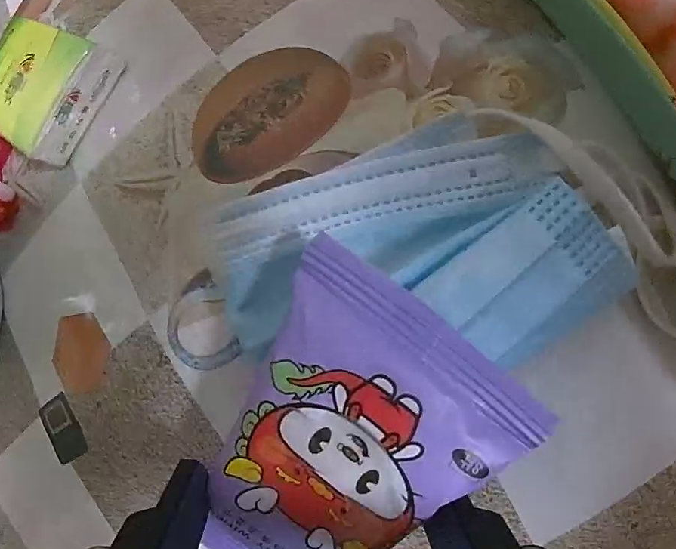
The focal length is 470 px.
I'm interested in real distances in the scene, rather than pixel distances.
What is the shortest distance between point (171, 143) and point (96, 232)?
0.137ft

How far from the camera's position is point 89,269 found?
14.8cm

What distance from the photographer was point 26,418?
0.153 meters

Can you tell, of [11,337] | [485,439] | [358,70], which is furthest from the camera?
[11,337]

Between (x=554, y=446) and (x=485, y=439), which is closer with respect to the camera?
(x=485, y=439)

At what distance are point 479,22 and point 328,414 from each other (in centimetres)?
12.1

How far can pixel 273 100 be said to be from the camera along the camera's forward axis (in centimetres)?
13.6

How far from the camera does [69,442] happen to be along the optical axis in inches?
5.79

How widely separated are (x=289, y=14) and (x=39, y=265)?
0.424 feet

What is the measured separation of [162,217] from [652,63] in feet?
0.487

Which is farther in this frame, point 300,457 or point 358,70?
point 358,70

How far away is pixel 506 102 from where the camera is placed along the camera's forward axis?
121 millimetres

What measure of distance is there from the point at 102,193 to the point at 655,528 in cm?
21.6

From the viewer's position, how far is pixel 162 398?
13.9 cm

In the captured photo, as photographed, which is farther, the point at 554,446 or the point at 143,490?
the point at 143,490

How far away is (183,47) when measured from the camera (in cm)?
14.4

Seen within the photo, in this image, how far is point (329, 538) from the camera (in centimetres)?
9.4

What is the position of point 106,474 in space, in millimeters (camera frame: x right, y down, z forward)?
(-85, 71, 143)

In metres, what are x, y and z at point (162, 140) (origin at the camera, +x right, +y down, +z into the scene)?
(-0.057, -0.047, 0.144)

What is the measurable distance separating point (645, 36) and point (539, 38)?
1.40 inches

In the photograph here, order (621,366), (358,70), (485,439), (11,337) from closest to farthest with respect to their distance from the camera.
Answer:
(485,439) < (621,366) < (358,70) < (11,337)

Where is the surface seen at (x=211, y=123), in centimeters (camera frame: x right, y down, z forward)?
(-3.9, -5.0, 14.0)

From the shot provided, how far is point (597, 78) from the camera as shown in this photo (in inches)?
4.51
